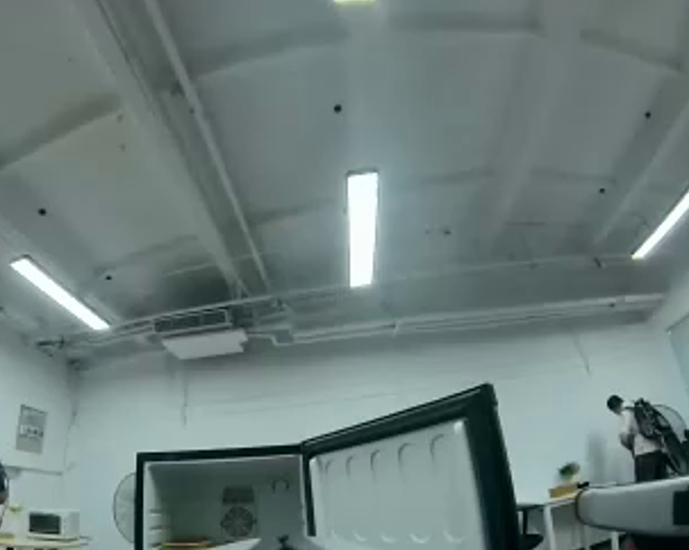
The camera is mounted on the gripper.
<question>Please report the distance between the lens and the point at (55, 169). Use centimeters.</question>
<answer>214 centimeters.</answer>
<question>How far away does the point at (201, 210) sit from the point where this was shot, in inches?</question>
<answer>106 inches.</answer>
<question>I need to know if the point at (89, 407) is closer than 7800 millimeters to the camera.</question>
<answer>Yes.</answer>
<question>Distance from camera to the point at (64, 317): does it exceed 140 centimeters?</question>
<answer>Yes.</answer>
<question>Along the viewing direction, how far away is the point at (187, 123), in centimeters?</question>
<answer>232 centimeters.</answer>
